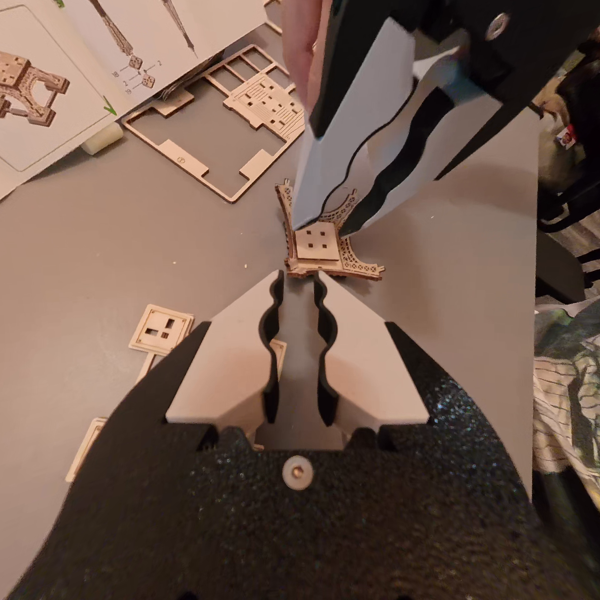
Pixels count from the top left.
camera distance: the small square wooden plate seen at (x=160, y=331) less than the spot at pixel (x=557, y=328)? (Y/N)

Y

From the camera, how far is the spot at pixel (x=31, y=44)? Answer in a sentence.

The distance from the camera to the spot at pixel (x=31, y=44) is 12.9 centimeters.

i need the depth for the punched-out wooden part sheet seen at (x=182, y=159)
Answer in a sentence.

The punched-out wooden part sheet seen at (x=182, y=159) appears at a camera distance of 17.6 centimeters.

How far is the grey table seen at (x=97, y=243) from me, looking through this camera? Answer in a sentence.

The z-distance from the camera to the grey table seen at (x=97, y=243) is 14.4 centimeters.

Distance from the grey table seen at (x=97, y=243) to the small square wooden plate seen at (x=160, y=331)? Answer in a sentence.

The vector from the small square wooden plate seen at (x=160, y=331) to the grey table seen at (x=97, y=243) has a length of 6.4 centimeters.

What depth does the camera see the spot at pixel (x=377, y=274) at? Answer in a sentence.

Measured from the camera, the spot at pixel (x=377, y=274) is 18.0 centimeters away.

